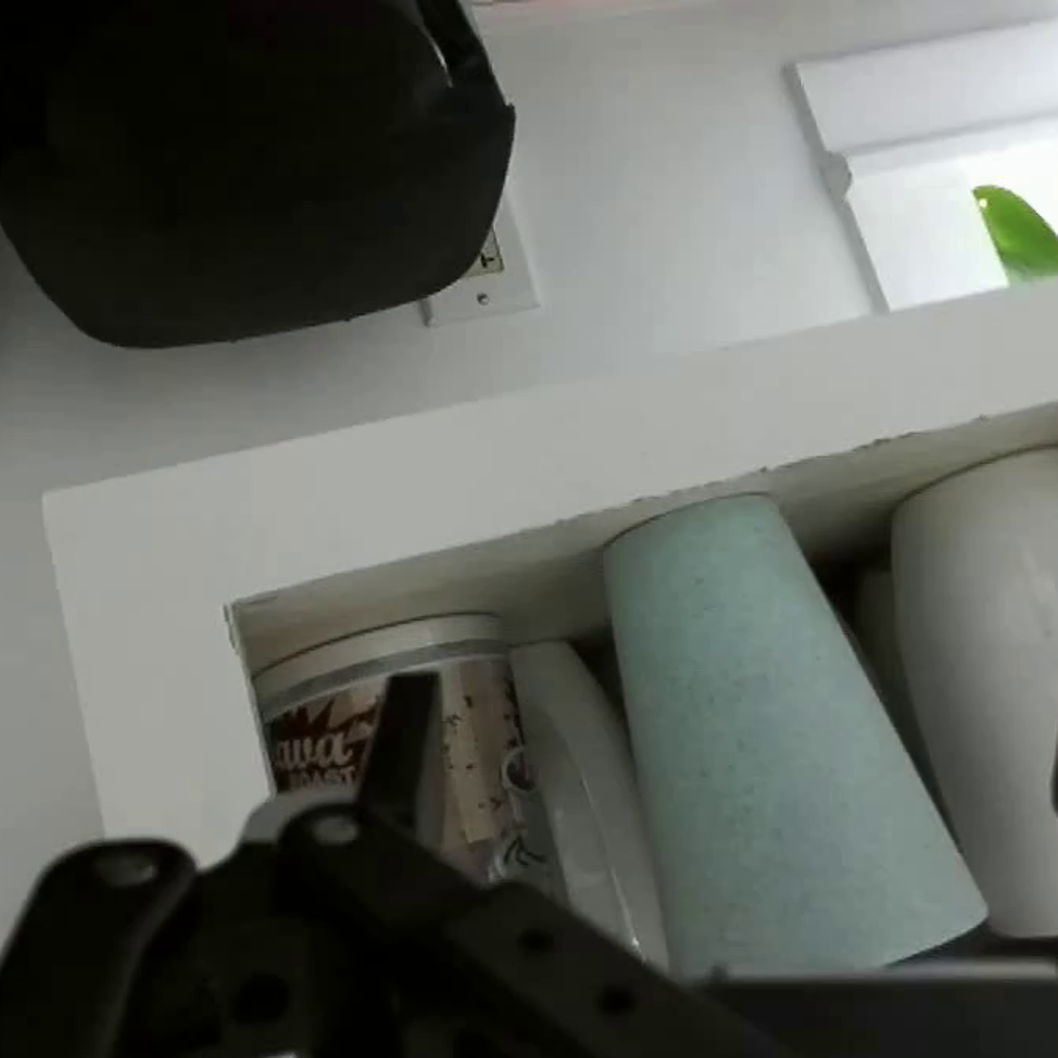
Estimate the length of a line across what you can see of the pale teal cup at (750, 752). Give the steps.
Physical span: about 6.9 cm
Edge pixels: (641, 802), (877, 696)
Apparent span = sqrt((877 - 641)^2 + (802 - 696)^2) = 259 px
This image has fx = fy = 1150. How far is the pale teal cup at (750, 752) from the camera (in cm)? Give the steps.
Depth = focal length * physical span / apparent span = 1150 * 6.9 / 259 = 30.6 cm
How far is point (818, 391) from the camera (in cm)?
31.8
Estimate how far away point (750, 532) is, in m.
0.322
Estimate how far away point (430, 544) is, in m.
0.293
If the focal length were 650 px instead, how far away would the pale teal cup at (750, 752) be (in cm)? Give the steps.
Depth = focal length * physical span / apparent span = 650 * 6.9 / 259 = 17.3 cm
